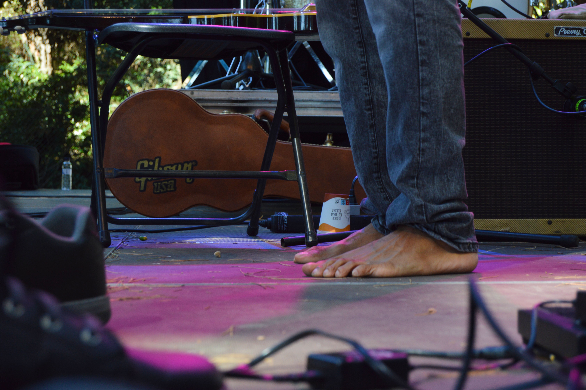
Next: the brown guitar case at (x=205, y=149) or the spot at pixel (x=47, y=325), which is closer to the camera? It looks like the spot at pixel (x=47, y=325) is nearer.
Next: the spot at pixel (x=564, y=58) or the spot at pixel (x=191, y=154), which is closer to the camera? It looks like the spot at pixel (x=564, y=58) is nearer.
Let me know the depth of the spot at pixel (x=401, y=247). About 1.39 m from the camera.
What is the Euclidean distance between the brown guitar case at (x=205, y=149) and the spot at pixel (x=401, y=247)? Around 1.27 m, point to point.
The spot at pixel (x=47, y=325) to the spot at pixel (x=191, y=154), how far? 1.76 m
